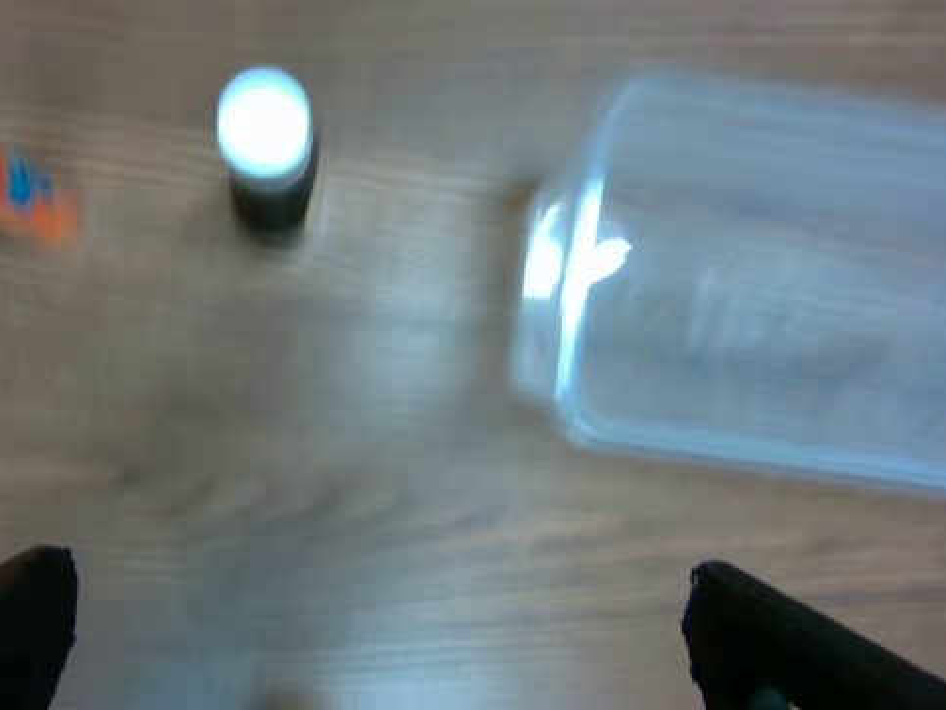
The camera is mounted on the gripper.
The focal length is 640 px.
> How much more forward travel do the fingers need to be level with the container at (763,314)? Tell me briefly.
Still 232 millimetres.
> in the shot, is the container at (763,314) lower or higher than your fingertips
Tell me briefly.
The container at (763,314) is higher in the shot.
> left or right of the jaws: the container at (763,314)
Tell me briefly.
Pretty sure it's right.
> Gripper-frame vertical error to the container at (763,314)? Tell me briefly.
Move 52 millimetres down.
